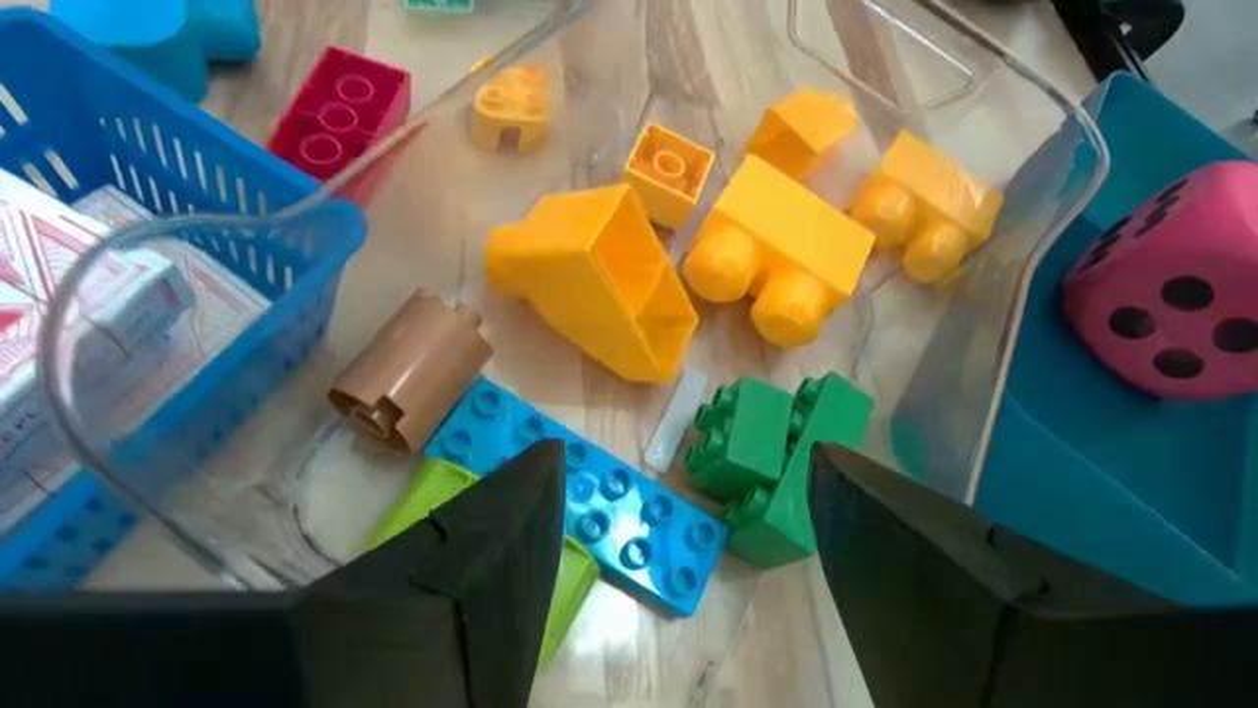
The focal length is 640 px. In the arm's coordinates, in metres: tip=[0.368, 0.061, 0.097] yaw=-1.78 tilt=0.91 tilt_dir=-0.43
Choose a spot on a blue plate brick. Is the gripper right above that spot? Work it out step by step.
Blue plate brick: at (588, 498)
Going straight down, the gripper lands at: (581, 570)
Gap right in the picture: about 0.002 m
Gap up in the picture: about 0.023 m
Picture right, in the arm's axes = (cos(yaw), sin(yaw)) = (cos(-1.78), sin(-1.78)) = (-0.208, -0.978)
Picture up, in the arm's axes = (-sin(yaw), cos(yaw)) = (0.978, -0.208)
Move = gap right * picture right + gap up * picture up = 0.002 * (-0.208, -0.978) + 0.023 * (0.978, -0.208) = (0.022, -0.007) m
Goal = tip + move = (0.368, 0.061) + (0.022, -0.007) = (0.390, 0.054) m
Length of the move = sqrt(0.022^2 + (-0.007)^2) = 0.023 m
Lined up (within 0.02 m)? 0.023 >= 0.02, so no
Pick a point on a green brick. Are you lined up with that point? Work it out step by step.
Green brick: at (773, 457)
Going straight down, the gripper lands at: (581, 570)
Gap right in the picture: about 0.058 m
Gap up in the picture: about 0.036 m
Picture right, in the arm's axes = (cos(yaw), sin(yaw)) = (cos(-1.78), sin(-1.78)) = (-0.208, -0.978)
Picture up, in the arm's axes = (-sin(yaw), cos(yaw)) = (0.978, -0.208)
Move = gap right * picture right + gap up * picture up = 0.058 * (-0.208, -0.978) + 0.036 * (0.978, -0.208) = (0.023, -0.064) m
Goal = tip + move = (0.368, 0.061) + (0.023, -0.064) = (0.391, -0.003) m
Length of the move = sqrt(0.023^2 + (-0.064)^2) = 0.068 m
Lined up (within 0.02 m)? 0.068 >= 0.02, so no
